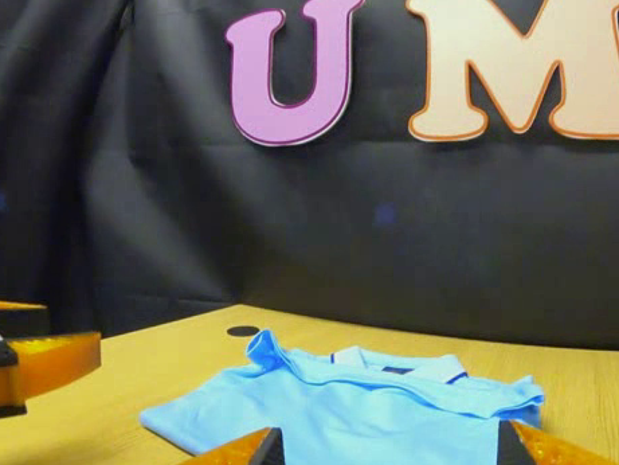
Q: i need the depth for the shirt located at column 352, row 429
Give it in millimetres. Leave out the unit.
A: 374
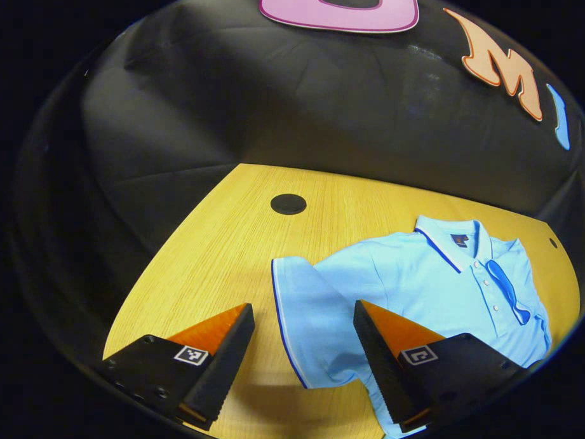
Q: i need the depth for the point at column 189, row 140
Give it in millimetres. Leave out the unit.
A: 343
